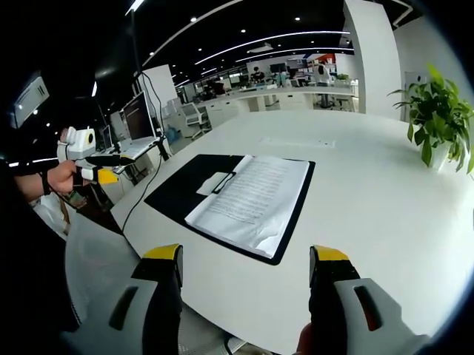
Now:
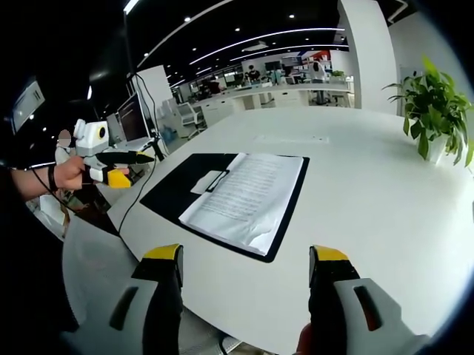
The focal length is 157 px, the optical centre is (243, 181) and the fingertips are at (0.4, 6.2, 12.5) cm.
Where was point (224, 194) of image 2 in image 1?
[231, 196]
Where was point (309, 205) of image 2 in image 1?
[315, 209]
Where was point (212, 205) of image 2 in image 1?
[219, 206]
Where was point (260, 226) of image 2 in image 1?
[267, 229]
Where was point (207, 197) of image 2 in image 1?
[214, 199]
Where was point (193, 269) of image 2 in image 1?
[198, 270]
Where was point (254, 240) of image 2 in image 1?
[261, 243]
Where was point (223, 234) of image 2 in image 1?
[230, 236]
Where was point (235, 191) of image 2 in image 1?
[242, 193]
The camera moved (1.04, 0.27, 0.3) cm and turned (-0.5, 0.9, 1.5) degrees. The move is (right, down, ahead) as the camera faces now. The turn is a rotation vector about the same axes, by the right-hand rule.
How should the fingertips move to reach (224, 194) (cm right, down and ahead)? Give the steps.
Match in image 1: (231, 196)
Lens distortion: small
Without the rotation = (231, 196) rotated by (0.5, -0.9, -1.5) degrees = (229, 195)
Parallax in x = 229 - 224 = 5 px, too small to triangulate
Depth: about 36.2 cm
Right of the camera: about -4.3 cm
Down from the camera: about 3.2 cm
Offset = (right, down, depth) - fingertips = (-4.3, 3.2, 36.2) - (0.4, 6.2, 12.5) = (-4.7, -3.0, 23.7) cm
Between the fingers? no
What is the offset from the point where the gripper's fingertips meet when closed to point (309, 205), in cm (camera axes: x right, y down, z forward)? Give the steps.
Match in image 1: (315, 209)
Lens distortion: small
Without the rotation = (315, 209) rotated by (0.5, -0.9, -1.5) degrees = (313, 206)
Parallax in x = 313 - 309 = 4 px, too small to triangulate
Depth: about 28.8 cm
Right of the camera: about 13.2 cm
Down from the camera: about 5.0 cm
Offset = (right, down, depth) - fingertips = (13.2, 5.0, 28.8) - (0.4, 6.2, 12.5) = (12.8, -1.2, 16.3) cm
Between the fingers? no
